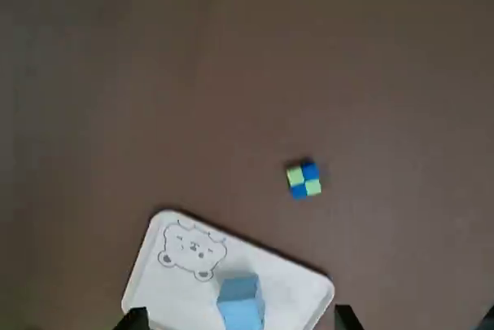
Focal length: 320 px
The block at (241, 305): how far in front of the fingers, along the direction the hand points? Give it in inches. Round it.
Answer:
11
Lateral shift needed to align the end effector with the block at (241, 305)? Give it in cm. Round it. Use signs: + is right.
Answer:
-2
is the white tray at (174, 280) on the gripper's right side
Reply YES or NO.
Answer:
NO
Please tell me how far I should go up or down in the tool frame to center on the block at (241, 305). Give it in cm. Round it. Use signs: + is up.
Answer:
-14
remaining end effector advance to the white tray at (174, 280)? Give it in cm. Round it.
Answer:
34
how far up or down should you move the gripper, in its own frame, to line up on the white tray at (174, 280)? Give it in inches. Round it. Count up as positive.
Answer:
-5
